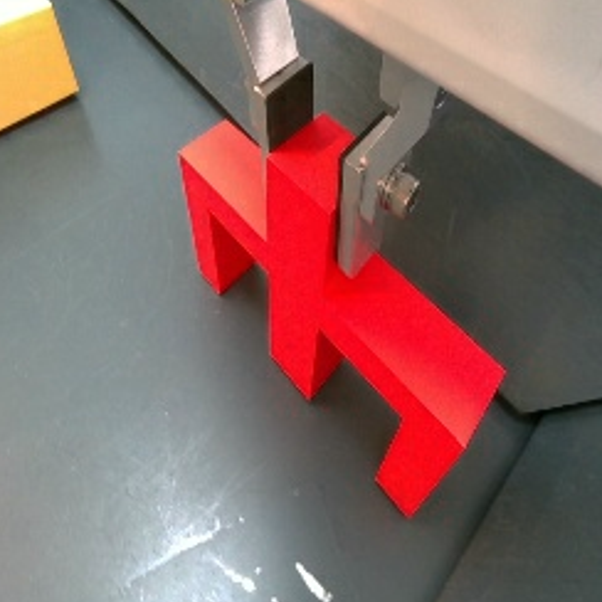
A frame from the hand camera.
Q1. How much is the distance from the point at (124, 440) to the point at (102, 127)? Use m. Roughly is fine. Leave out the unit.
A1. 0.20

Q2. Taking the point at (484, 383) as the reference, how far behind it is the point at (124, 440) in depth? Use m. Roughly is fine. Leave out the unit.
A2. 0.05

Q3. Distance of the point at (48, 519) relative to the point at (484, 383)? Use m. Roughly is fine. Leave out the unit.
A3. 0.19

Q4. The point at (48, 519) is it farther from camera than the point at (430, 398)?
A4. yep

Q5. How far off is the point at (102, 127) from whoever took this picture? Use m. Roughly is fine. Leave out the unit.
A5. 0.29

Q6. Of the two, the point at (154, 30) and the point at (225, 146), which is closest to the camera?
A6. point at (225, 146)

